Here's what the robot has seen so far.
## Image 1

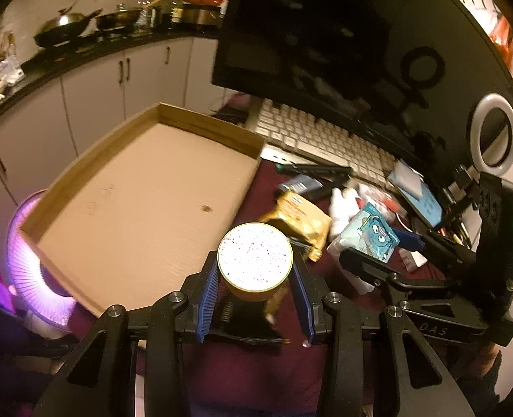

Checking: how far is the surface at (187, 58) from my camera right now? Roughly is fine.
122 centimeters
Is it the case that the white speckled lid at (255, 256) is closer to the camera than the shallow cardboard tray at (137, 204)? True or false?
true
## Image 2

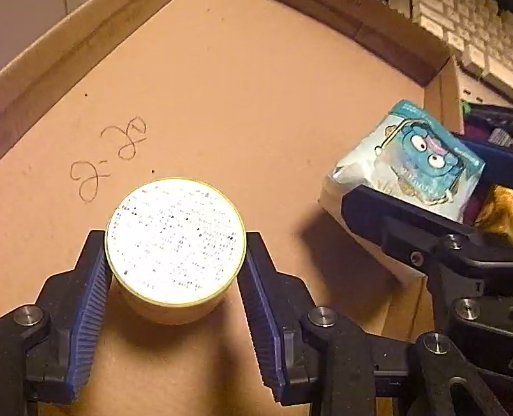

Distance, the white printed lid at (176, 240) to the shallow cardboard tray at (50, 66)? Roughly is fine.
11 centimeters
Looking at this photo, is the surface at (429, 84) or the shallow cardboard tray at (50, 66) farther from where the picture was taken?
the surface at (429, 84)
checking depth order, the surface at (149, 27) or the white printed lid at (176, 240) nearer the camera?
the white printed lid at (176, 240)
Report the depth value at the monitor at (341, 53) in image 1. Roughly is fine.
28 centimeters
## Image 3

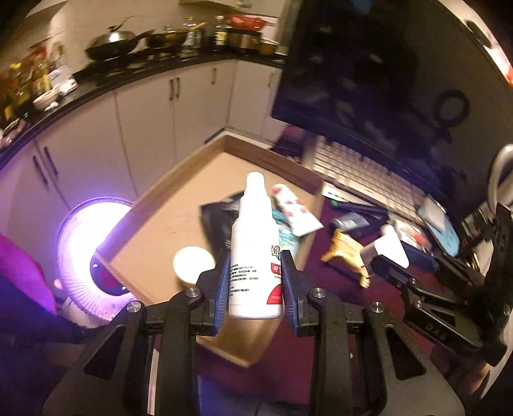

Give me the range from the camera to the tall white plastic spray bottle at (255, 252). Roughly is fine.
10 centimeters
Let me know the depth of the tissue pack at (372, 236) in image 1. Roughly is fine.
17 centimeters
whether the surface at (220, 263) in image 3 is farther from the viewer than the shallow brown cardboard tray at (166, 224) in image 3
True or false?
false
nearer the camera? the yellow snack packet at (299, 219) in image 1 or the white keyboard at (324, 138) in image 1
the yellow snack packet
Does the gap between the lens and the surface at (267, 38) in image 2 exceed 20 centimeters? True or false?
true
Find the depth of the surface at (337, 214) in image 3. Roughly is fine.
33 centimeters
